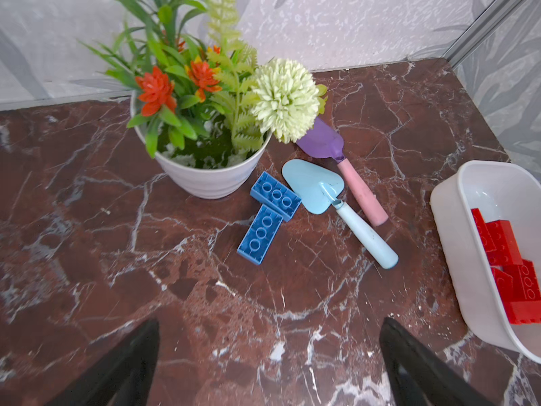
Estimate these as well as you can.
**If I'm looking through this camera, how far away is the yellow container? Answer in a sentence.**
I can't find the yellow container in this picture.

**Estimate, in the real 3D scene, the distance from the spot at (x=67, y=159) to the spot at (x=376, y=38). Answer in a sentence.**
From the spot at (x=67, y=159) to the spot at (x=376, y=38) it is 54.4 cm.

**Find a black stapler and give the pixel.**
There isn't a black stapler in this view.

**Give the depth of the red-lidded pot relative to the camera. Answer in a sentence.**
This image doesn't seem to have a red-lidded pot in it.

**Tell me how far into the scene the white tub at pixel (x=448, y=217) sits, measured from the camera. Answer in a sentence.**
Seen from the camera, the white tub at pixel (x=448, y=217) lies at a depth of 33.7 cm.

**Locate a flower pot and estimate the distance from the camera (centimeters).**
(x=213, y=179), 21.1 cm

